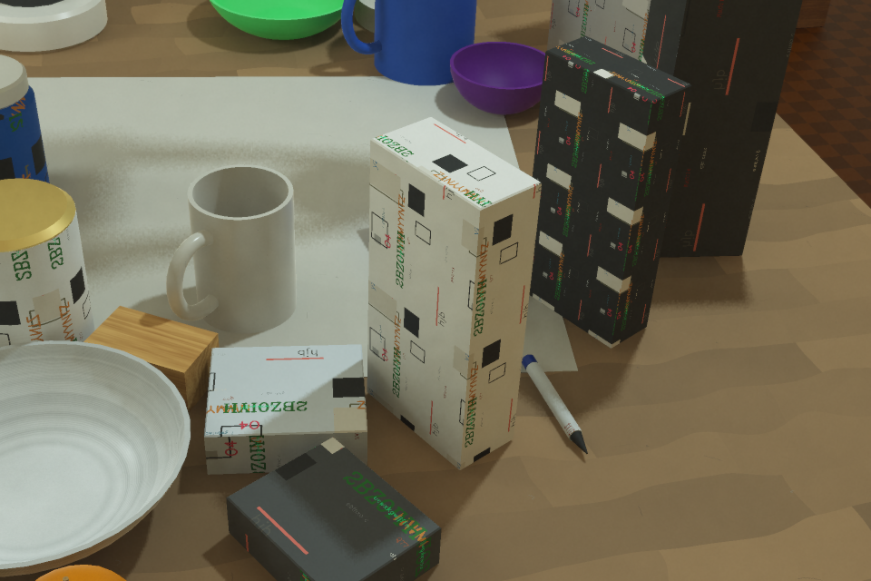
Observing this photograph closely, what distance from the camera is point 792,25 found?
774mm

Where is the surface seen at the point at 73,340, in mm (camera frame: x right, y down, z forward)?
(-217, 30, 723)

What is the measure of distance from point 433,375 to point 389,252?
0.240 ft

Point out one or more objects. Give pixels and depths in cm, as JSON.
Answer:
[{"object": "box", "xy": [603, 184], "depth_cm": 73.4}, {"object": "bowl", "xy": [499, 73], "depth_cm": 107.4}]

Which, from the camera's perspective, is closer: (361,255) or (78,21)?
(361,255)

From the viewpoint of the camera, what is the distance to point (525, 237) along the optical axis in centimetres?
62.2

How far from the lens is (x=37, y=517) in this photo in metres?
0.645

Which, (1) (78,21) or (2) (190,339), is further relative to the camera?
(1) (78,21)

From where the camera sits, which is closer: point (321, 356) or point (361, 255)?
point (321, 356)

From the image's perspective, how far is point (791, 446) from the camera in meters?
0.721

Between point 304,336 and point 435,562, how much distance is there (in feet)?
0.679

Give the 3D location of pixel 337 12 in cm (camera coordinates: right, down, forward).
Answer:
(-9.0, -25.6, 111.2)

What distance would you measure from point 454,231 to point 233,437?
0.173m

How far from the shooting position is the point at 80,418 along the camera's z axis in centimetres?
69.9

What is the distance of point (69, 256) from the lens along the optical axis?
69.5cm

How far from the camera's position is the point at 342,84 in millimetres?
1071

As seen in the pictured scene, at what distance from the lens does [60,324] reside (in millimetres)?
709

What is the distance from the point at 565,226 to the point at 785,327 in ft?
0.561
